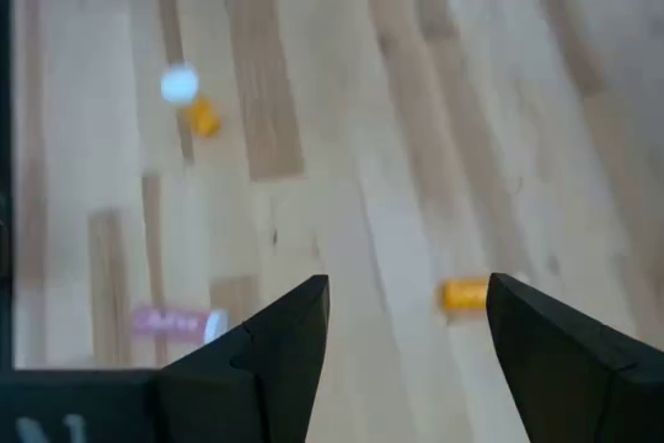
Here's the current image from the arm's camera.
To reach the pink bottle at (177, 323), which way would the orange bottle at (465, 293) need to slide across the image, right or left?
Left
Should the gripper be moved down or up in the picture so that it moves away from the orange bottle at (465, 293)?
Up
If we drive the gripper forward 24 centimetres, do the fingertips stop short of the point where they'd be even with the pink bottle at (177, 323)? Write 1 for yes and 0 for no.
0
